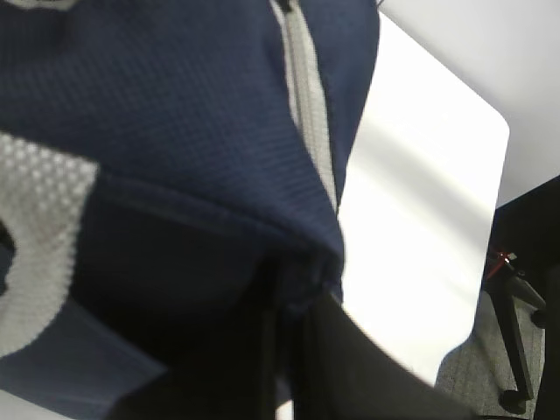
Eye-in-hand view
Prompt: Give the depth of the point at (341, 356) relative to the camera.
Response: About 0.073m.

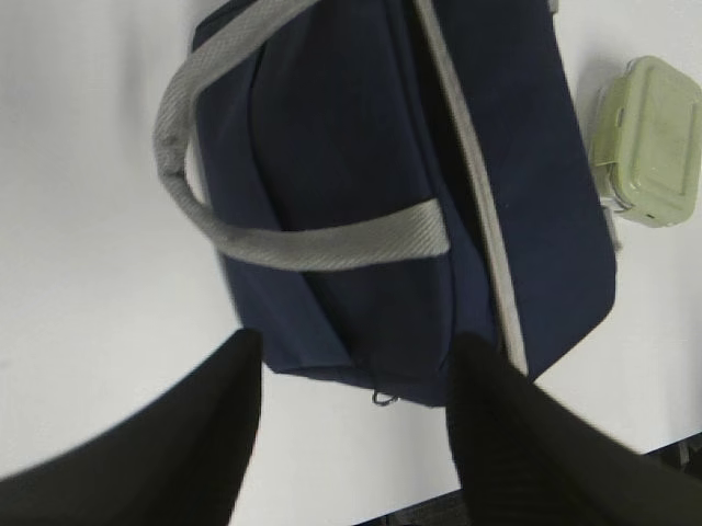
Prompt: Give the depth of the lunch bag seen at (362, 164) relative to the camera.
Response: About 0.232m.

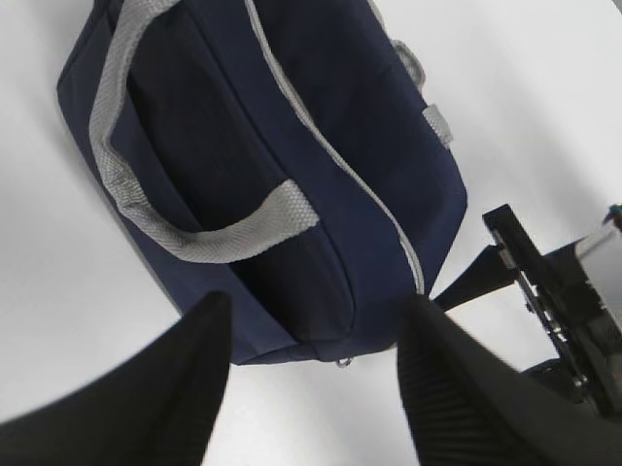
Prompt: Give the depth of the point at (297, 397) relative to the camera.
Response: About 0.389m.

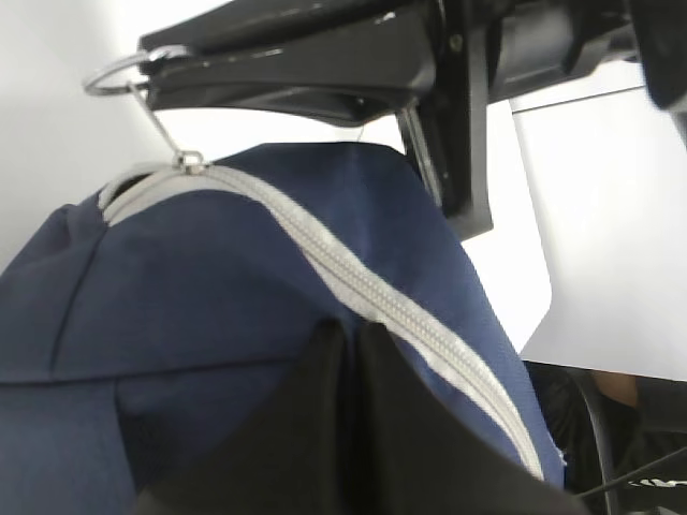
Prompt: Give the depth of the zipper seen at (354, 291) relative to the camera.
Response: About 0.121m.

